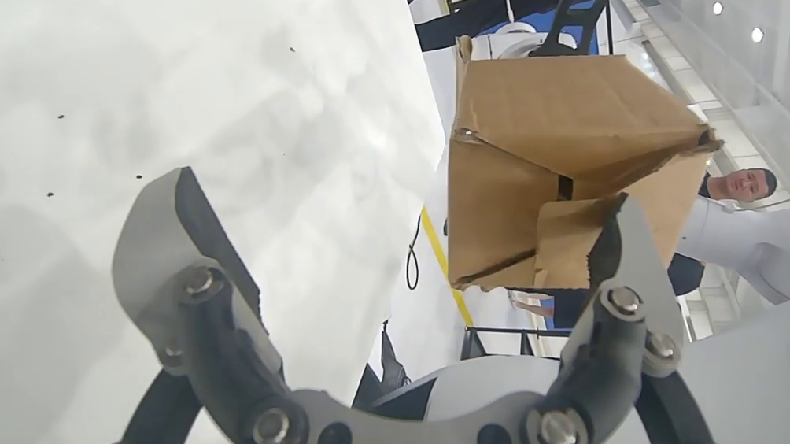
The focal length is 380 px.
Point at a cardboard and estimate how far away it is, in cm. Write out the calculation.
Position in the image: (547, 136)
Opposite edges: (449, 161), (701, 180)
Size in pixels = sqrt((701 - 449)^2 + (180 - 161)^2) = 253 px
Physical size ≈ 8.7 cm
Distance from the camera = focal length * physical size / size in pixels = 380 * 8.7 / 253 = 13.1 cm
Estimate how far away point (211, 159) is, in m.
0.272
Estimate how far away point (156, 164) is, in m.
0.234
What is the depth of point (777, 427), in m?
0.304
